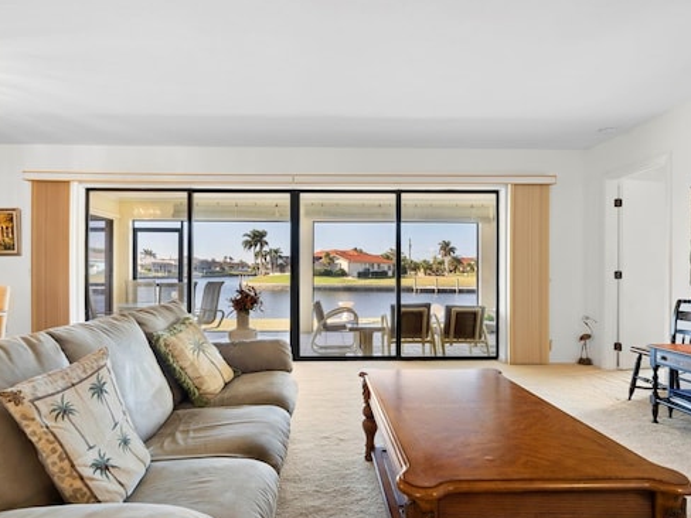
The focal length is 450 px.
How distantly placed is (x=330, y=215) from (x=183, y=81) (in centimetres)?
240

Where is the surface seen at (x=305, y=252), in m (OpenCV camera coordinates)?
(-0.48, -0.07, 5.35)

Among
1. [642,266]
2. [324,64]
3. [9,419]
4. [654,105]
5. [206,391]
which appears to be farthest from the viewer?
[642,266]

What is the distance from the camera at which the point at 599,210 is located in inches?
198

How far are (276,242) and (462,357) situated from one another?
2595 millimetres

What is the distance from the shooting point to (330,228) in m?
5.38

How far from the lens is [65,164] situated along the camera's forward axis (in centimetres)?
492

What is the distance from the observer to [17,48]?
2.83m

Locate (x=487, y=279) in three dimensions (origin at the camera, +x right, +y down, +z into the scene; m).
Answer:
(1.71, 0.25, 5.49)

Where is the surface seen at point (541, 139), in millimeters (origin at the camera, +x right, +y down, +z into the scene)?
(2050, -1249, 4838)

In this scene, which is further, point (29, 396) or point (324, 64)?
point (324, 64)

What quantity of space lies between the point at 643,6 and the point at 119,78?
331 cm

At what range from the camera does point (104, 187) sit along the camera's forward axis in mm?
5160

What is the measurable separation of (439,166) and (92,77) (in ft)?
11.4

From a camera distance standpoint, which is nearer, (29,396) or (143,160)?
(29,396)

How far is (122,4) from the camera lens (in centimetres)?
239

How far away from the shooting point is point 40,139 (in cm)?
474

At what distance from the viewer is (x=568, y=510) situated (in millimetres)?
1247

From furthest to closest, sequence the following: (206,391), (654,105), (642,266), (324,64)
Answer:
1. (642,266)
2. (654,105)
3. (324,64)
4. (206,391)

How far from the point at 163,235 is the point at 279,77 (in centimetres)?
277

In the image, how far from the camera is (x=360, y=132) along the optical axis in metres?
4.55

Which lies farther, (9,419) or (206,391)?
(206,391)

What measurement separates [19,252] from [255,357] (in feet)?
12.1
